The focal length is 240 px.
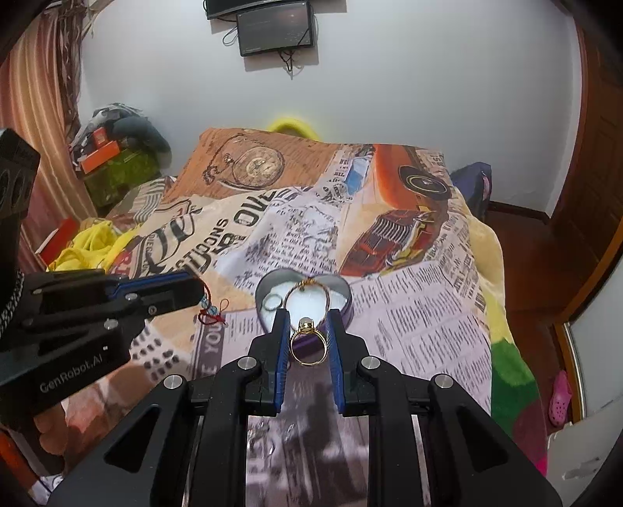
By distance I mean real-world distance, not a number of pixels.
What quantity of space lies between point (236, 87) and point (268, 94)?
0.663 feet

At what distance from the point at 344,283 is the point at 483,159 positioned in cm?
153.4

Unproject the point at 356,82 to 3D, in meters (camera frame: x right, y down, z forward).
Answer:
(0.278, -0.927, 1.004)

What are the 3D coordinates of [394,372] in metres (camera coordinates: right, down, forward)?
(0.031, 0.039, 0.072)

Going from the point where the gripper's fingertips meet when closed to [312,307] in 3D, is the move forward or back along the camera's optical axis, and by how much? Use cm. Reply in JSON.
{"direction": "forward", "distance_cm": 10.9}

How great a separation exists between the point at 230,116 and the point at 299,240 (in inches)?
51.23

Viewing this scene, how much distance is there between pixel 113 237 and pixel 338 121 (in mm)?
1212

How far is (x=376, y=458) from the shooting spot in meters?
0.041

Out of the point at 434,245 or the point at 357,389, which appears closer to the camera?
the point at 357,389

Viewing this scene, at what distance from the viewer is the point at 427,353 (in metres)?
0.200

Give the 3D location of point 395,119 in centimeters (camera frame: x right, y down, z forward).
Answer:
(50.3, -76.7, 110.2)

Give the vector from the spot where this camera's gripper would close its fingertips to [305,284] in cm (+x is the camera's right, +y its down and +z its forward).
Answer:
(0.0, -0.8, 13.1)

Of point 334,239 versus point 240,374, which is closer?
point 240,374

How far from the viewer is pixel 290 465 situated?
0.439 ft

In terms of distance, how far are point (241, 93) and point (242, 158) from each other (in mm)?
907

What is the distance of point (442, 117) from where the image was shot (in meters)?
1.020

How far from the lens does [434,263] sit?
0.292 m

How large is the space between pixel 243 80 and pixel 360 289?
1.370m

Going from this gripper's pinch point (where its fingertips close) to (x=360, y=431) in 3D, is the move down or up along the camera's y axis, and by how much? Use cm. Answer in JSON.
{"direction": "down", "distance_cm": 10.0}

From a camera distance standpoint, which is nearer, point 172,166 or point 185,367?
point 185,367

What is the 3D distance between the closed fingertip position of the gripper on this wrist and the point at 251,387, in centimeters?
6.3

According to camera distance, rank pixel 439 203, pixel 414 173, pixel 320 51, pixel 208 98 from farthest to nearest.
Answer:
pixel 208 98 → pixel 320 51 → pixel 414 173 → pixel 439 203

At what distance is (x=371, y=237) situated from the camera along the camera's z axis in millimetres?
328

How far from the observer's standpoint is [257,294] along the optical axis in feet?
0.823

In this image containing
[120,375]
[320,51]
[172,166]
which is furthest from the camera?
[172,166]

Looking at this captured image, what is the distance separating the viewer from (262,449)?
0.146 m

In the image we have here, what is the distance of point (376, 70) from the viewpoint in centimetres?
93.1
